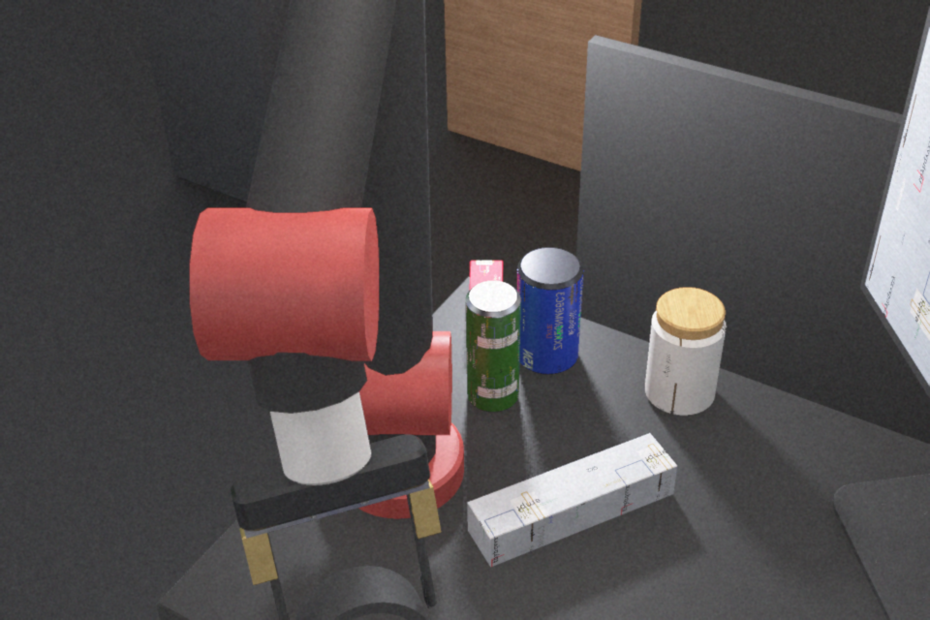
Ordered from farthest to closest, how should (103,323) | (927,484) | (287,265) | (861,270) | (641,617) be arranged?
(103,323), (861,270), (927,484), (641,617), (287,265)

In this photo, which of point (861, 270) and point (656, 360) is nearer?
point (656, 360)

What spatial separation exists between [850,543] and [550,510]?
272 mm

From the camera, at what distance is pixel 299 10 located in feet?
2.62

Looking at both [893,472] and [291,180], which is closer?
[291,180]

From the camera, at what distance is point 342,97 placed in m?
0.77

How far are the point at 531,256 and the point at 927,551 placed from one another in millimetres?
461

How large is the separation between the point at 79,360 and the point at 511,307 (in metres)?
1.44

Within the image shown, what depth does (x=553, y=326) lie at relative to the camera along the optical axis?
48.67 inches

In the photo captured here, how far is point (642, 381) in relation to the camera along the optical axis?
1.27 m

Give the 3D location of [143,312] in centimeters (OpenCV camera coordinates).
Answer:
(-64.7, 0.5, 247.4)

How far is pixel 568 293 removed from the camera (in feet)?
3.98

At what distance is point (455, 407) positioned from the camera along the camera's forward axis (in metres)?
1.25

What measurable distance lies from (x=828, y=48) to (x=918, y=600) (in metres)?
2.48

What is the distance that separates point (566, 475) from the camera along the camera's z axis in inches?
44.18

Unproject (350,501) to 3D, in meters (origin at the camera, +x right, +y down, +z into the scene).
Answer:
(-0.074, 0.123, 0.787)

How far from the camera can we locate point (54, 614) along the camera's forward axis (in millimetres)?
1915
